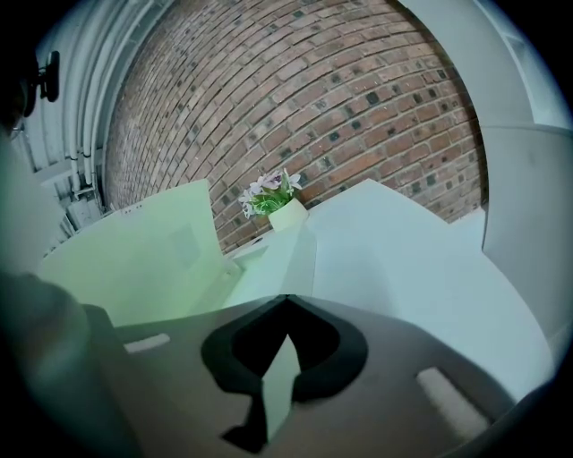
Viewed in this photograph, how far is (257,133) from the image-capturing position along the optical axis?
0.435 m

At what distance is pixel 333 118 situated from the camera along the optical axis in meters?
0.359

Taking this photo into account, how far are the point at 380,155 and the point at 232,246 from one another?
2.649 feet

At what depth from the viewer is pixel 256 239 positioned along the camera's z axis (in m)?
0.612

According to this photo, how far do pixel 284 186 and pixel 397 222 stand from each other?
289 millimetres

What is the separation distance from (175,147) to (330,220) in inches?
32.21

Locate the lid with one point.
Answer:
[151,250]

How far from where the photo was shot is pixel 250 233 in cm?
66.0

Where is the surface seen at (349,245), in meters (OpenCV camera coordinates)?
(0.103, 0.029, 0.208)

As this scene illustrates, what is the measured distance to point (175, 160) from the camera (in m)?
0.559

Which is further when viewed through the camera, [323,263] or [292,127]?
[292,127]

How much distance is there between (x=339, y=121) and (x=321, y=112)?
0.216 ft

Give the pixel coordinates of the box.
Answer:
[274, 267]

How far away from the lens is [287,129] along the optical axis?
0.408 m

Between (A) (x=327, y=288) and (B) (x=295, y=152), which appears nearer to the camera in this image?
(A) (x=327, y=288)

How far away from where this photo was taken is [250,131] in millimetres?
434

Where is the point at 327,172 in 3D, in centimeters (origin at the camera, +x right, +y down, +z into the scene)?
(14.5, -19.8, 44.9)

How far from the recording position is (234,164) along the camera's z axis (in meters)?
0.510
